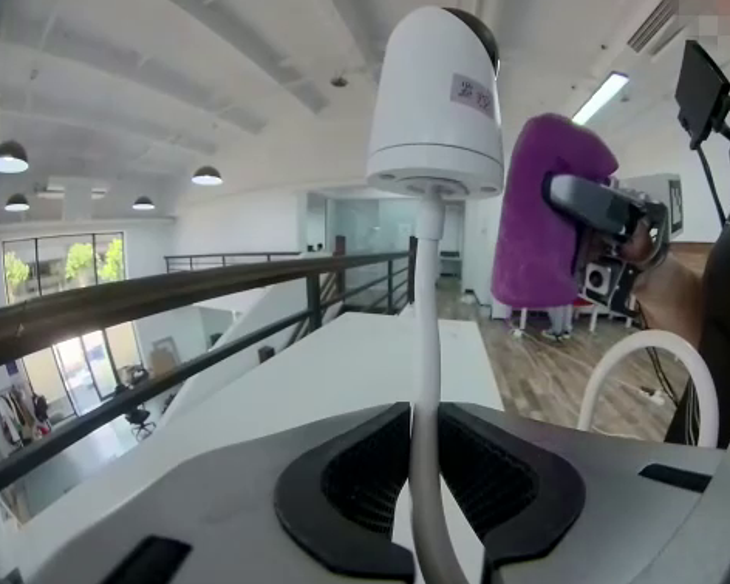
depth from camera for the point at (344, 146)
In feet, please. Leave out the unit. 15.0
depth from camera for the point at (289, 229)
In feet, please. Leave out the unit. 18.0
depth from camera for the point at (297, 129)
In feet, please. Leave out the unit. 15.7
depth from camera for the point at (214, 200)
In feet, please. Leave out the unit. 20.1
